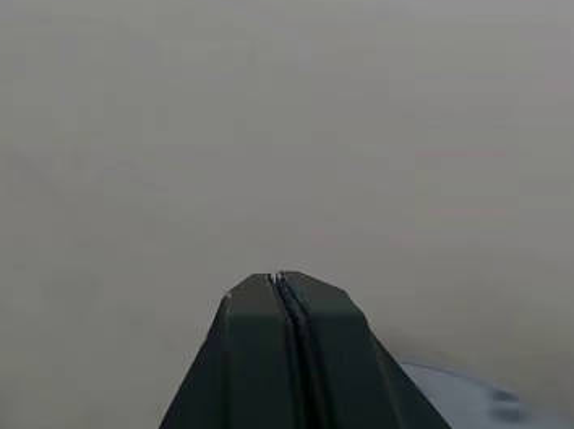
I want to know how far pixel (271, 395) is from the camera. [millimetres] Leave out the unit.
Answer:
64
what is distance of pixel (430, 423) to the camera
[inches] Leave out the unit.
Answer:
2.7
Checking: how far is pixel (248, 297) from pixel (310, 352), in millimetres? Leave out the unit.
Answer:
13
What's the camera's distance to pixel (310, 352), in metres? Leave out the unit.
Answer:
0.070
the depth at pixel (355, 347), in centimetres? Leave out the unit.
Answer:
7.1
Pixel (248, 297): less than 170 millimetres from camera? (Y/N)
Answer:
Y
